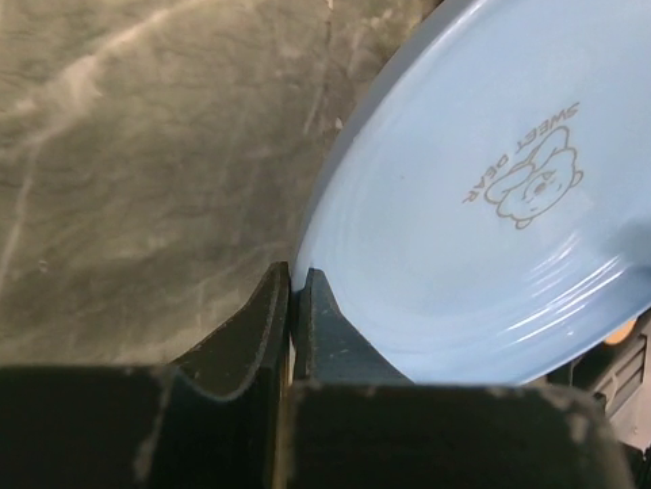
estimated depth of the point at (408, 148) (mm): 136
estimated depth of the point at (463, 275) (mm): 193
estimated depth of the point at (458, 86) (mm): 130
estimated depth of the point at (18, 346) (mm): 167
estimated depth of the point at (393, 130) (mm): 128
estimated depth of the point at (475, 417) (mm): 32
